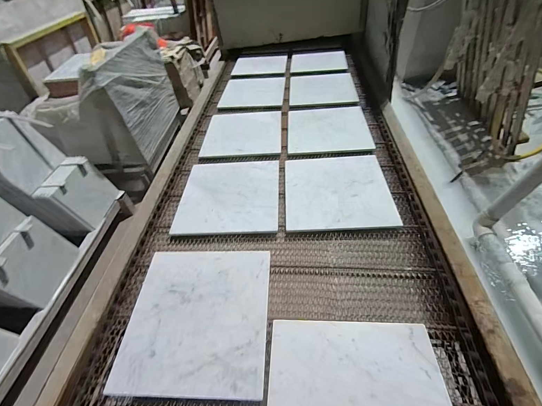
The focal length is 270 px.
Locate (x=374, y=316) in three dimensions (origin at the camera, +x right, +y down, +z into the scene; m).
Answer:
(0.223, 0.243, 0.567)

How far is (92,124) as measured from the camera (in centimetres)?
150.2

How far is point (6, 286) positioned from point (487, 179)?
2613 millimetres

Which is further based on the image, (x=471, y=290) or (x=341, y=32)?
(x=341, y=32)

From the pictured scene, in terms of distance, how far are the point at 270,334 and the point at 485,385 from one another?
0.39 metres

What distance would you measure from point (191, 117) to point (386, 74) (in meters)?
0.85

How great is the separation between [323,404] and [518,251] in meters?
1.55

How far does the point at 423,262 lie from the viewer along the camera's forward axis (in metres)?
0.62

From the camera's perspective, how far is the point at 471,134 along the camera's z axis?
1.99 meters

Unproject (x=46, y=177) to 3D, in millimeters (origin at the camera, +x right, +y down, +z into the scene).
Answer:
(-1168, -133, 1396)

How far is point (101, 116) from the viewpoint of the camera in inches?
58.25

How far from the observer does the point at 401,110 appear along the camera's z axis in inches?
92.41

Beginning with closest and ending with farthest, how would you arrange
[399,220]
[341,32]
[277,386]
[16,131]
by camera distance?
[277,386] → [399,220] → [16,131] → [341,32]

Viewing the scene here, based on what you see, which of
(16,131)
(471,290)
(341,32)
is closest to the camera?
(471,290)

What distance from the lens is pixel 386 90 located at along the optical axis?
44.86 inches

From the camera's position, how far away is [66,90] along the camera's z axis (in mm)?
1583

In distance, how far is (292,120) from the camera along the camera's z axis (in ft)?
3.53

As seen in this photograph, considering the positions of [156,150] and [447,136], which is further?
[447,136]

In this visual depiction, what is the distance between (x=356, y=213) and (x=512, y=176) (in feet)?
5.46

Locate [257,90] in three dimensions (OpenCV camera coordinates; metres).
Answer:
(-0.067, -0.547, 1.292)

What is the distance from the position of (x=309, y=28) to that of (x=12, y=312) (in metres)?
2.02

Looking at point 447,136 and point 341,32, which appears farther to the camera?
point 447,136

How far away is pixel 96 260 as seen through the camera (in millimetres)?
1482
